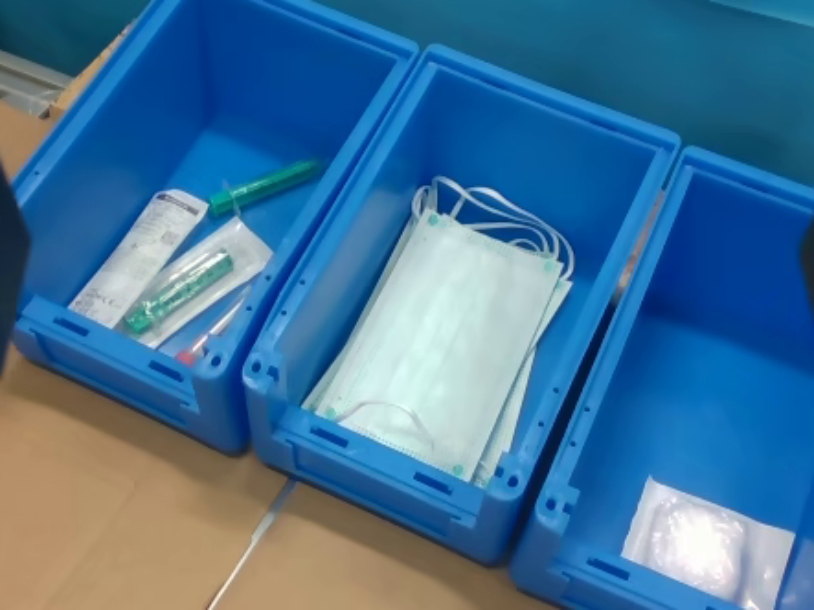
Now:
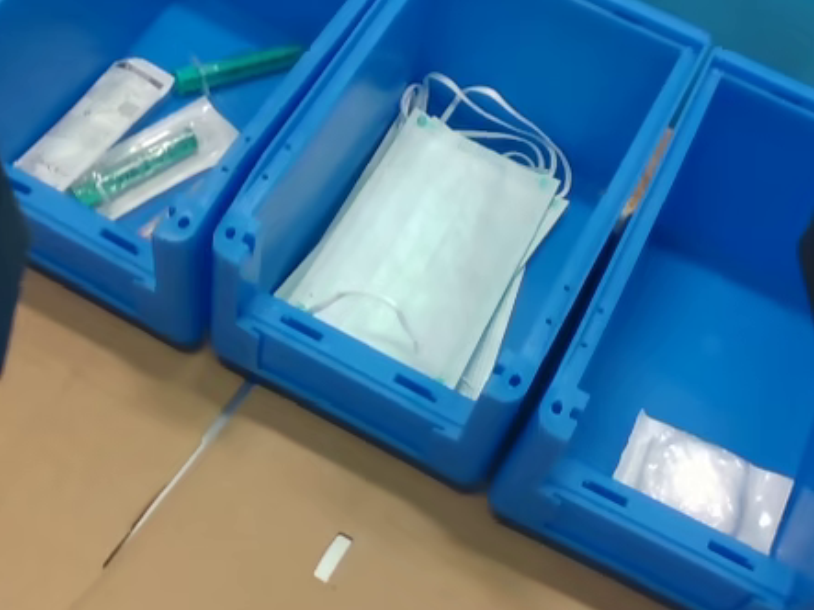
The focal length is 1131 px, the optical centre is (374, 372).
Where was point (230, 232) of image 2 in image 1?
[256, 366]
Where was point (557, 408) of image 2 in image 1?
[551, 505]
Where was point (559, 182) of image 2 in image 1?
[563, 264]
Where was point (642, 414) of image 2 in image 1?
[649, 479]
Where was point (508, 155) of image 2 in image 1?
[514, 242]
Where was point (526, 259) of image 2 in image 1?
[536, 340]
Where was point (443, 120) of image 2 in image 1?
[452, 216]
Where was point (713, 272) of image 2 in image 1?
[714, 335]
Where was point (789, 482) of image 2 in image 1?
[790, 535]
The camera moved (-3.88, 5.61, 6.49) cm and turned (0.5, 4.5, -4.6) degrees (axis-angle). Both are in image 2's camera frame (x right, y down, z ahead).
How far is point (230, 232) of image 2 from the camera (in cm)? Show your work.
Same point in image 1: (256, 366)
Lens distortion: small
Without the rotation = (256, 366) rotated by (-0.5, -4.5, 4.6) degrees = (166, 363)
Parallax in y = 363 − 232 = 131 px
Pixels from centre = 363 − 372 = -9 px
Depth = (focal length × move down − pixels from centre × move ahead) ÷ parallax = (1131 × 5.61 − (-9) × 6.49) ÷ 131 = (6344.91 − (-58.41)) ÷ 131 = 6403.32 ÷ 131 = 48.9 cm
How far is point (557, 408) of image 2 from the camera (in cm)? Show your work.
Same point in image 1: (551, 505)
Lens distortion: small
Without the rotation = (551, 505) rotated by (-0.5, -4.5, 4.6) degrees = (450, 524)
Parallax in y = 524 − 408 = 116 px
Pixels from centre = 524 − 372 = 152 px
Depth = (focal length × move down − pixels from centre × move ahead) ÷ parallax = (1131 × 5.61 − 152 × 6.49) ÷ 116 = (6344.91 − 986.48) ÷ 116 = 5358.43 ÷ 116 = 46.2 cm
